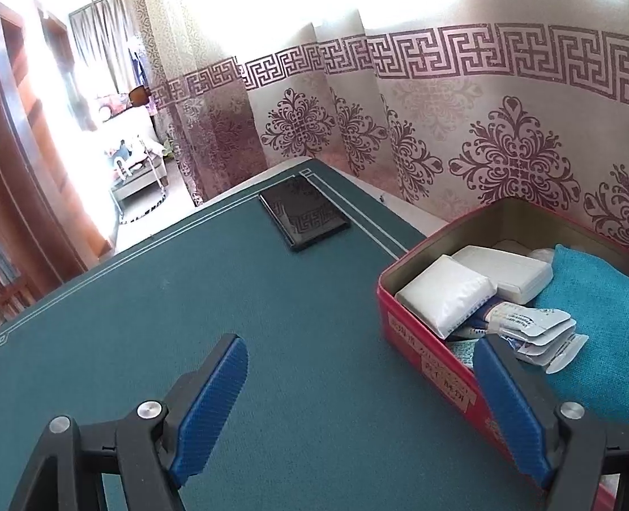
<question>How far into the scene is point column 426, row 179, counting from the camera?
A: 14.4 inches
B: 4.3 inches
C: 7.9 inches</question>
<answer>A</answer>
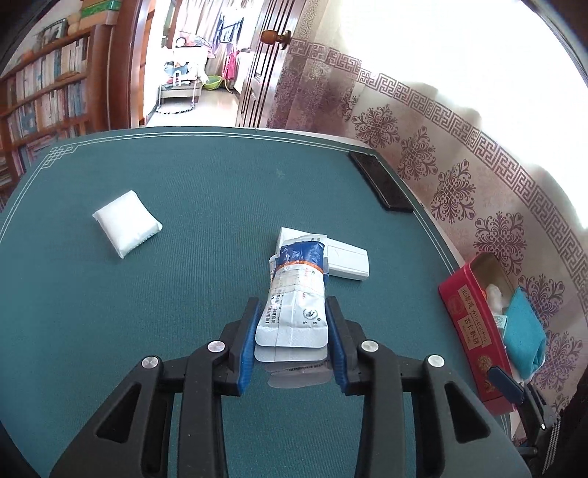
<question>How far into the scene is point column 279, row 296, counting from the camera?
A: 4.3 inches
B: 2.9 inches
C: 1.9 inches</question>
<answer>A</answer>
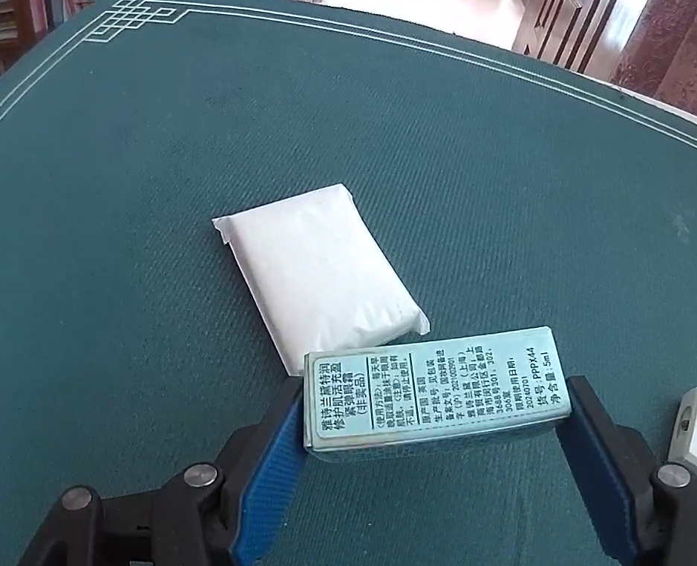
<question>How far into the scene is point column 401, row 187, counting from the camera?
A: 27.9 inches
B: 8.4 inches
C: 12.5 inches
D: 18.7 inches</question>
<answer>B</answer>
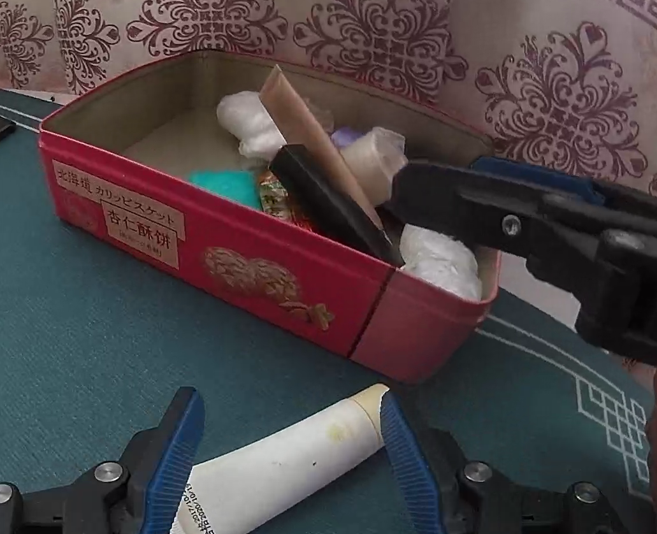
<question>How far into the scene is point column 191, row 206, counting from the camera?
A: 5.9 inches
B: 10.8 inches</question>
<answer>A</answer>
